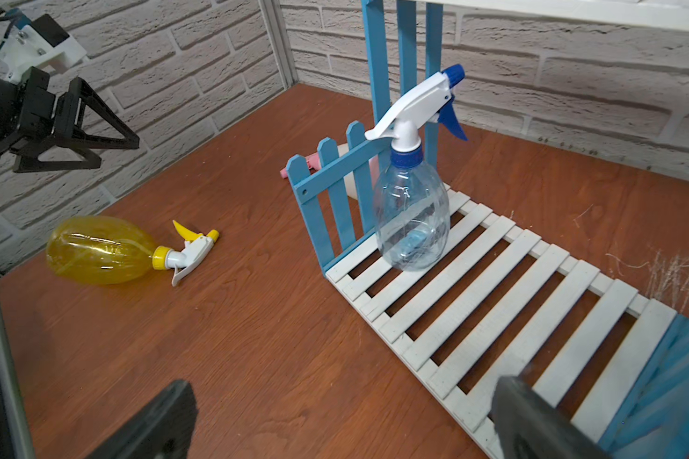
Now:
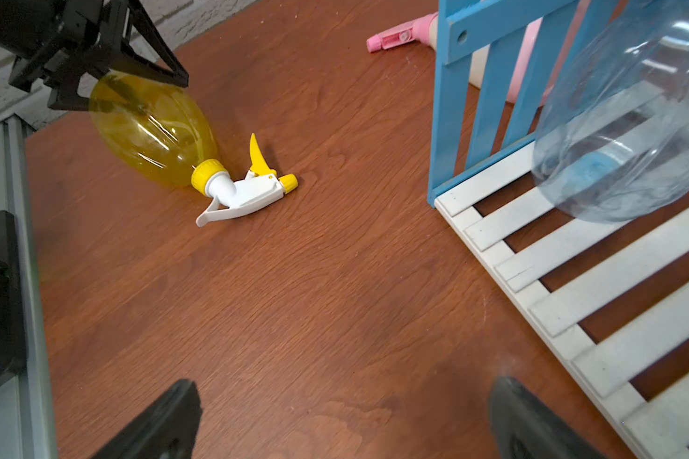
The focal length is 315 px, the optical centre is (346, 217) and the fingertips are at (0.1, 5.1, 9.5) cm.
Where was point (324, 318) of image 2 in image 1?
[258, 368]
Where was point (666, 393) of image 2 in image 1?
[446, 360]
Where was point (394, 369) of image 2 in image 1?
[306, 390]
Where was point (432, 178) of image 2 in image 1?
[321, 261]
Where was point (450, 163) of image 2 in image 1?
[330, 251]
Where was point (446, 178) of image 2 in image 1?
[329, 260]
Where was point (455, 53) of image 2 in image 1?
[304, 198]
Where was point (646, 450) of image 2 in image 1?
[437, 393]
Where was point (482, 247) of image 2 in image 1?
[353, 298]
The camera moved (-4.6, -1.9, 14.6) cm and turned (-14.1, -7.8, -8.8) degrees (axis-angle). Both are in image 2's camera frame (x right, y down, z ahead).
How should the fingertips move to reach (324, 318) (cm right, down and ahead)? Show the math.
In image 1: (258, 368)
Lens distortion: small, but non-square pixels can throw off triangulation
Depth by eye: about 23.9 cm
Right of the camera: about -1.7 cm
Down from the camera: about 7.1 cm
Offset = (right, down, depth) - fingertips = (-1.7, 7.1, 23.9) - (0.1, 5.1, 9.5) = (-1.8, 2.0, 14.4) cm
Between the fingers? no
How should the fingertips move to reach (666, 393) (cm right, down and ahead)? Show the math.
In image 1: (446, 360)
Lens distortion: small
Corrected for the turn = (446, 360) rotated by (14.1, 7.8, 8.8) degrees = (468, 295)
Shift in x = 468 - 666 = -198 px
Pixels from centre = 468 - 346 = 122 px
Depth = (focal length * move right - pixels from centre * move ahead) / shift = (315 * (-4.6) - 122 * 14.6) / (-198) = (-1449 - 1781.2) / (-198) = -3230.2 / (-198) = 16.3 cm
Right of the camera: about 16.6 cm
Down from the camera: about 8.5 cm
Offset = (right, down, depth) - fingertips = (16.6, 8.5, 16.3) - (0.1, 5.1, 9.5) = (16.5, 3.4, 6.8) cm
Between the fingers? no
